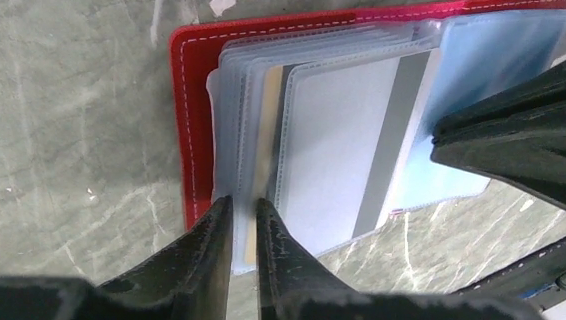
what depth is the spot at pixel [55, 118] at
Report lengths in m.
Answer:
0.119 metres
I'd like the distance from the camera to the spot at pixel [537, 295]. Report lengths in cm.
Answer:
39.1 centimetres
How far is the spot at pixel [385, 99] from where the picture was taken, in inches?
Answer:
5.6 inches
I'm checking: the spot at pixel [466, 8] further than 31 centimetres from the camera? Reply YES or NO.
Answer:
NO
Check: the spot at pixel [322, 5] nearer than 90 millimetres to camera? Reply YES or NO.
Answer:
NO
